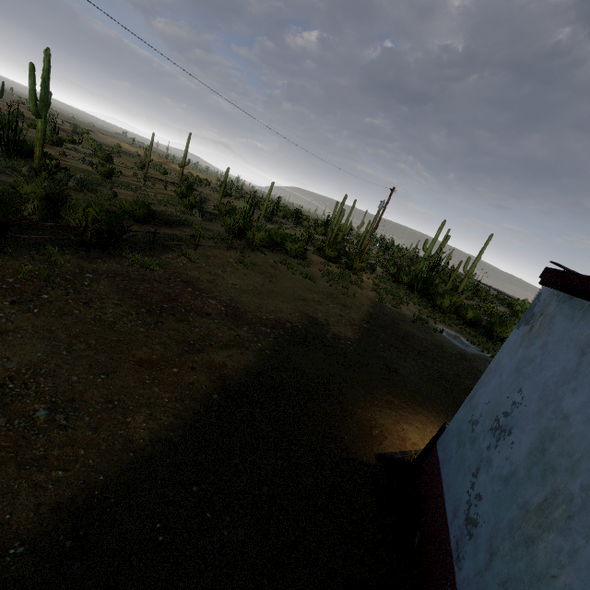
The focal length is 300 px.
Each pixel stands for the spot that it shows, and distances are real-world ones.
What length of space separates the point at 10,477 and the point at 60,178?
962 inches

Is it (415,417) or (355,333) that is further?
(355,333)

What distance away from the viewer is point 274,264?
1847 centimetres

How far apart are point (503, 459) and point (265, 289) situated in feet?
35.9

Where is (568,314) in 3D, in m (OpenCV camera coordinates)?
(3.25, 0.24, 3.50)

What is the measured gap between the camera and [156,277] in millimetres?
10195

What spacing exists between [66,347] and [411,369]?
10163 mm

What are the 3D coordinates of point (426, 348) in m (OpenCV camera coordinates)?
(6.33, 2.55, 14.21)

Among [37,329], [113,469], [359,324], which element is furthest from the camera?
[359,324]

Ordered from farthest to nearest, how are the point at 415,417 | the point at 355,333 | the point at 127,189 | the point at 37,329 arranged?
the point at 127,189 → the point at 355,333 → the point at 415,417 → the point at 37,329

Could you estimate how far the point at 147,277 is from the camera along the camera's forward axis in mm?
9945

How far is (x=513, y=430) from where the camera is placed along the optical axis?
3.45 metres

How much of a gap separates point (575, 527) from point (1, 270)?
35.6ft

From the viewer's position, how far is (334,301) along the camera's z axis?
52.6ft

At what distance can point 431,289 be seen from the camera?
28359 millimetres

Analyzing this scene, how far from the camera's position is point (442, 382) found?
10789mm

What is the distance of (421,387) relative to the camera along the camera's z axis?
377 inches

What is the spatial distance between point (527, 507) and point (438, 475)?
2137mm

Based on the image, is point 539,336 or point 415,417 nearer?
point 539,336

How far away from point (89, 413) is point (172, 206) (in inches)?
1095

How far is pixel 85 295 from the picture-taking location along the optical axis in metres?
7.51

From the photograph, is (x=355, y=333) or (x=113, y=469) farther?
(x=355, y=333)

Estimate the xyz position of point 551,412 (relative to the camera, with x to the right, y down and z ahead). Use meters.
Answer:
(2.62, 1.20, 3.02)
